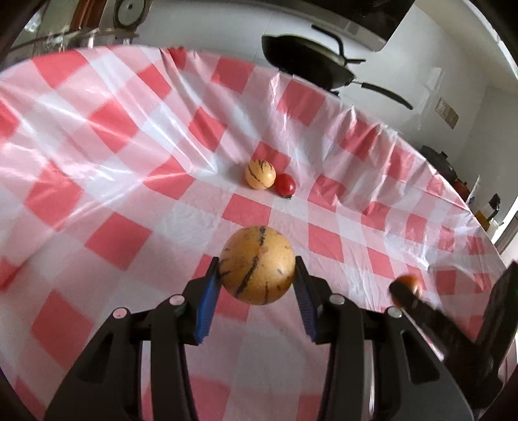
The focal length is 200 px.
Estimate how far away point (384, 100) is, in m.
0.68
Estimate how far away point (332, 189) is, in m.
0.33
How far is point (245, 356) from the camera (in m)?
0.12
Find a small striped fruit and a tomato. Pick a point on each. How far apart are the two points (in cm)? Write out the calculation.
Small striped fruit: at (260, 175), depth ≈ 27.5 cm
Tomato: at (285, 185), depth ≈ 30.1 cm
Offset across the image ≈ 4.0 cm
Depth offset = 30.1 - 27.5 = 2.6 cm
Distance = sqrt(offset across the image^2 + depth offset^2) = sqrt(4.0^2 + 2.6^2) = 4.8 cm
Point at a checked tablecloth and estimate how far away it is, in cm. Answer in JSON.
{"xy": [136, 181], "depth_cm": 21.1}
